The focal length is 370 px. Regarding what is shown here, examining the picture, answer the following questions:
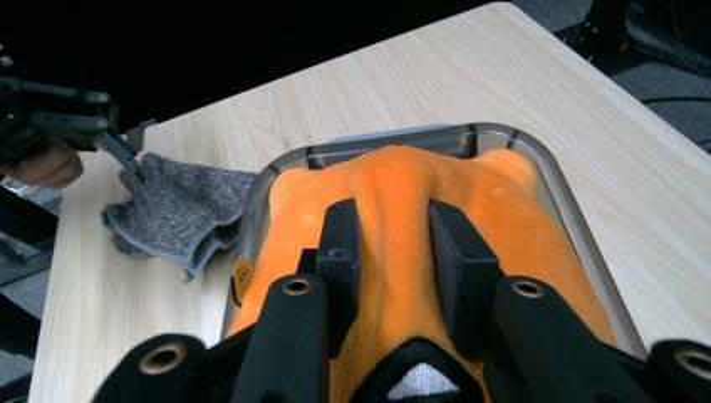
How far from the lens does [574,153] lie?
1.101 feet

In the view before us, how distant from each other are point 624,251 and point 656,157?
0.348ft

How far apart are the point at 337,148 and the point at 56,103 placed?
0.739ft

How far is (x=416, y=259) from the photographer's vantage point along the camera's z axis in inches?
3.55

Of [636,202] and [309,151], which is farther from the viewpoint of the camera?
[636,202]

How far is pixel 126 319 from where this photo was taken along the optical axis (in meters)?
0.32

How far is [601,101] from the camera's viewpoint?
0.36 meters

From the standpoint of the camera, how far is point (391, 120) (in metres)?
0.40

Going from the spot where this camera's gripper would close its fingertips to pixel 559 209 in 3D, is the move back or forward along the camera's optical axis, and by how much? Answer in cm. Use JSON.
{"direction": "forward", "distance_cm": 5.6}

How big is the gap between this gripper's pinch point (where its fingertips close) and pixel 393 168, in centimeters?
2.2

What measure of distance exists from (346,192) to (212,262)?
254mm

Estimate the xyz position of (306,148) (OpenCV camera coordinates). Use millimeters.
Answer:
(-29, -31, 214)

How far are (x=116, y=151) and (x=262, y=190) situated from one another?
0.15 metres

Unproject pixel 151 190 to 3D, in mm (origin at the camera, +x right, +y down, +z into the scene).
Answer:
(-184, -10, 327)

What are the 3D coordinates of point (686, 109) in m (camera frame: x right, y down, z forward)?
(1.096, -0.302, 1.199)

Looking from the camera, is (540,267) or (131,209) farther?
(131,209)

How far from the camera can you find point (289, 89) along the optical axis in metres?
0.45

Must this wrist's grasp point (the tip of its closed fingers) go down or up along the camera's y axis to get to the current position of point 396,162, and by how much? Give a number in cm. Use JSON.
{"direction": "up", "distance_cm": 2.1}

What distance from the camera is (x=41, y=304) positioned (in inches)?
44.60

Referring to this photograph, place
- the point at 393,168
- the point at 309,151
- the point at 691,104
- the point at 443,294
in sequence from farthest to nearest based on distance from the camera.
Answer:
1. the point at 691,104
2. the point at 309,151
3. the point at 393,168
4. the point at 443,294

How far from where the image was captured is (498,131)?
0.20 meters

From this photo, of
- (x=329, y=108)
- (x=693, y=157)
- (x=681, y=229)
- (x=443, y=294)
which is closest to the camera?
(x=443, y=294)

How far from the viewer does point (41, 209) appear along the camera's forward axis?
121.8cm

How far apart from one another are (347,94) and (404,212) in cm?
35.4

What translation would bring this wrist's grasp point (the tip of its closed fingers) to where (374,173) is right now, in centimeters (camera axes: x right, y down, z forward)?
(-0.2, -1.6, 1.2)

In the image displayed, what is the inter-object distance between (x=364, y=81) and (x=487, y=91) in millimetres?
141
